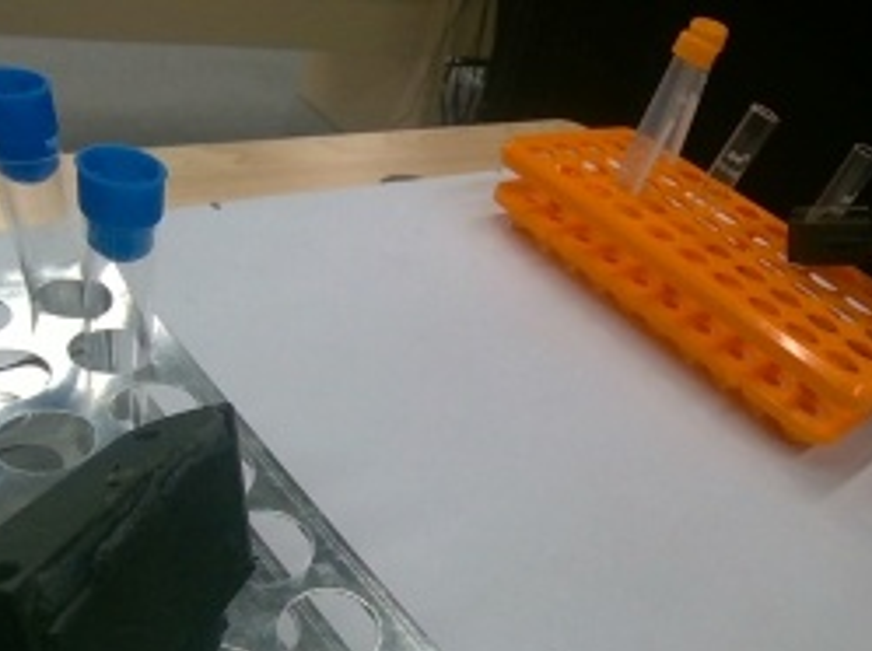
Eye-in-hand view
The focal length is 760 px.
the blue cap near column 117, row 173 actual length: 0.023 meters
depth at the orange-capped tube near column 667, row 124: 0.396 meters
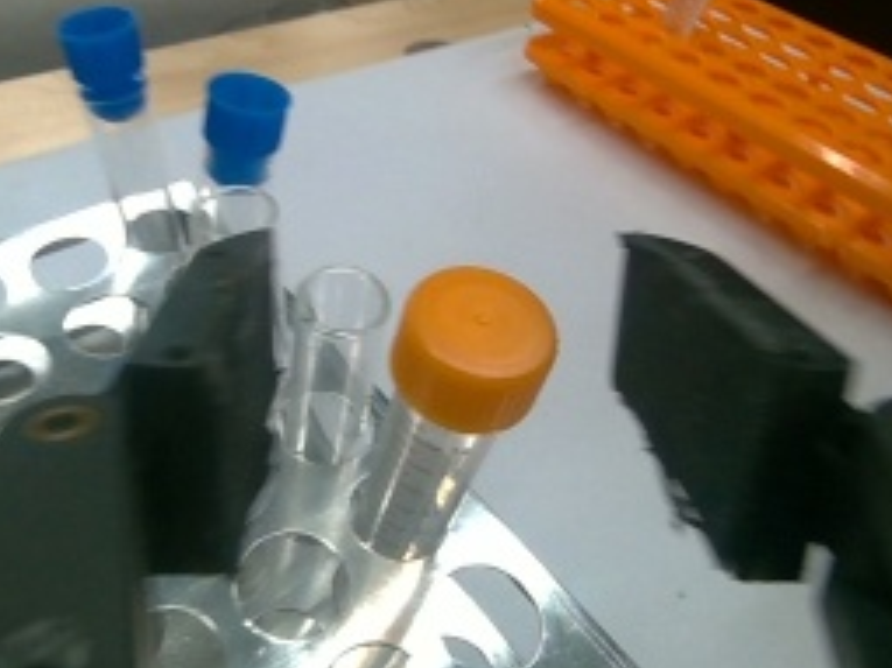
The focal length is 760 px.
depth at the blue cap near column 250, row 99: 0.143 meters
